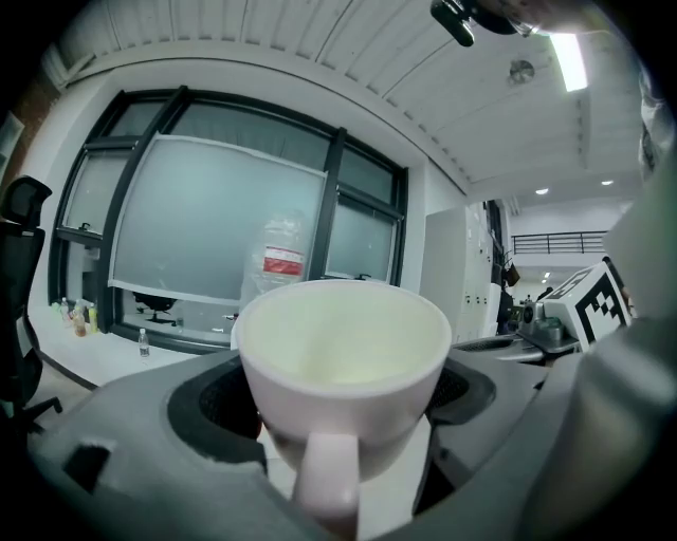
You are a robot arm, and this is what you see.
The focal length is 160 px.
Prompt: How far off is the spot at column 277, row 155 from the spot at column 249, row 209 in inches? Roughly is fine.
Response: 22 inches

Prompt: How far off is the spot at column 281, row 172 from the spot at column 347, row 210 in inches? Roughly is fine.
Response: 26 inches

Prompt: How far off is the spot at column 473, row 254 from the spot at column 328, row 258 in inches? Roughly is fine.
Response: 49 inches

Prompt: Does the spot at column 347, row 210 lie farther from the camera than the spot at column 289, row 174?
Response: yes

